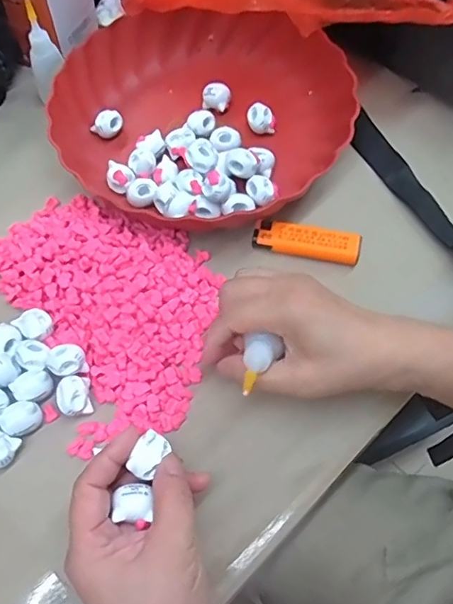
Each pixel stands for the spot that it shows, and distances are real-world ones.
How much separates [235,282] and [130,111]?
24.5 centimetres

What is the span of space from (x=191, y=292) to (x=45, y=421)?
13.3cm

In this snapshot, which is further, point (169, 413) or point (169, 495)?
point (169, 413)

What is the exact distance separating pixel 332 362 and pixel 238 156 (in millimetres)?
187

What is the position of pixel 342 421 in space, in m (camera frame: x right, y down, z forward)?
(0.077, 0.080, 0.345)

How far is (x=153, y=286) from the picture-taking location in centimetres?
36.1

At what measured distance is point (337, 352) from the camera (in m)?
0.30

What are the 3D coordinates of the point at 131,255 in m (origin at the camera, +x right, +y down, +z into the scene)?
(-0.070, -0.034, 0.376)

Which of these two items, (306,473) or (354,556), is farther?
(354,556)

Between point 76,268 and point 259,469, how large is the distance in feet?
0.62

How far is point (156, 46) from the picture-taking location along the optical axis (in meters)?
0.50

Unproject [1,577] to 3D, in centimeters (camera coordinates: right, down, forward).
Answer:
(-13.1, 16.0, 28.8)

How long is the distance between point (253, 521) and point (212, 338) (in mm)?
116

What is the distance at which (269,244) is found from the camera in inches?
15.66

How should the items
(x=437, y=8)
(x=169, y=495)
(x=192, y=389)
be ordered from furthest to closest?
(x=437, y=8) > (x=192, y=389) > (x=169, y=495)

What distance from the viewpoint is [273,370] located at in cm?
30.9

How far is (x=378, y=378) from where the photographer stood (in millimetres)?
313

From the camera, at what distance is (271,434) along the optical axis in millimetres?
340

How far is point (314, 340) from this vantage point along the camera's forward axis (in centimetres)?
30.3

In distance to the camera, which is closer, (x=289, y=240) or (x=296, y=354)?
(x=296, y=354)

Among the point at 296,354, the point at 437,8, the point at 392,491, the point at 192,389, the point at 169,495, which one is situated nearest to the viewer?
the point at 169,495

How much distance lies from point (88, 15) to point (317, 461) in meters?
0.45

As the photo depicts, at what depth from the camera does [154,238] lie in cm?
39.7
